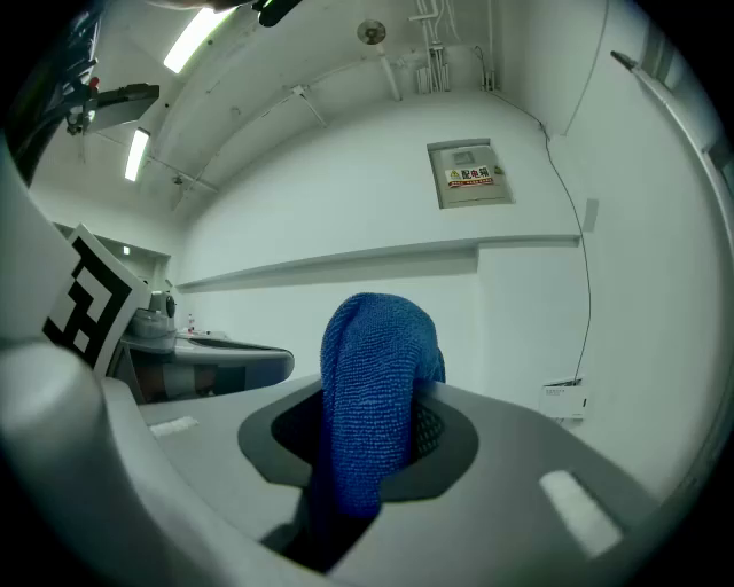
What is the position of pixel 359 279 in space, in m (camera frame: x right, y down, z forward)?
(-0.051, -0.072, 1.217)

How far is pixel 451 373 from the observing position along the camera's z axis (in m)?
0.92

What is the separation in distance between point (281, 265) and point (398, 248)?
990 millimetres

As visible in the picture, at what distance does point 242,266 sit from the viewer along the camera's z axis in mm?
1526

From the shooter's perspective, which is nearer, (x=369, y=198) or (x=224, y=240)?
(x=369, y=198)

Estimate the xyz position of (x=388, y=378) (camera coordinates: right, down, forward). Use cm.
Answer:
(1.0, 4.2, 7.5)

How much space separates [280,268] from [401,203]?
3.843 feet

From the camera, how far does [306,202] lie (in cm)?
132.3

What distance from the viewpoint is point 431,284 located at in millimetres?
1036

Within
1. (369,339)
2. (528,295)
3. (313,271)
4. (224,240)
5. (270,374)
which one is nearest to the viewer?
(369,339)

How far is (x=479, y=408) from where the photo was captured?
0.06 m

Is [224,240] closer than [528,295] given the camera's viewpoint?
No

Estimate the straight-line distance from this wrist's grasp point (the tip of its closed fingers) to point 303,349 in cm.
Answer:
137.7

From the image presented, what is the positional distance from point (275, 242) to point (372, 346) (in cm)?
157.9

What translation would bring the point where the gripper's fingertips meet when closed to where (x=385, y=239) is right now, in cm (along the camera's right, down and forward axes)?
(12.1, -35.3, 89.9)

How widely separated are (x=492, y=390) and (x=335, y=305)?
112.6 cm

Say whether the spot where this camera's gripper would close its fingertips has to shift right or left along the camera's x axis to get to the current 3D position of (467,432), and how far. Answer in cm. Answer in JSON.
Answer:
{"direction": "right", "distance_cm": 4.3}

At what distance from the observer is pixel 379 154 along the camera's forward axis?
1132mm

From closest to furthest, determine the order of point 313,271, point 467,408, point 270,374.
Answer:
point 467,408
point 270,374
point 313,271

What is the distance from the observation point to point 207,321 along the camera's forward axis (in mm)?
2050

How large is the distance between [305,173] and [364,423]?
1.86 meters

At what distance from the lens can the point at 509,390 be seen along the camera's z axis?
27.19 inches

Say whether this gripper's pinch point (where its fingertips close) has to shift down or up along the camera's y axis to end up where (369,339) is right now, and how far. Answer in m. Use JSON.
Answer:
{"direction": "up", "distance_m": 0.028}

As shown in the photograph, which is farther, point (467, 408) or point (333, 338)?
point (333, 338)

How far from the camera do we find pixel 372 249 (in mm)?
1043

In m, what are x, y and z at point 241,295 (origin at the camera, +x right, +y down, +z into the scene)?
(-1.433, 0.067, 1.735)

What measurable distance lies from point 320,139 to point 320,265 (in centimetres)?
137.2
